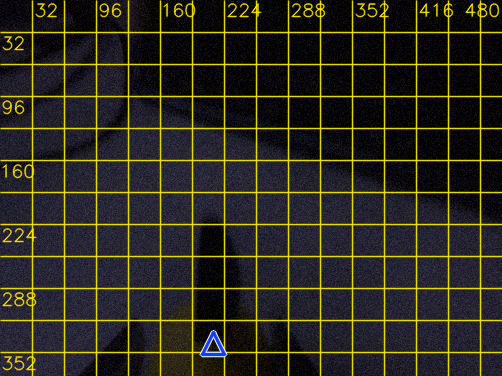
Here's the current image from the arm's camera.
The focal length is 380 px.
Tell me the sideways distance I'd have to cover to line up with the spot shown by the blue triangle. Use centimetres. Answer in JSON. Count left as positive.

{"left_cm": -0.3}

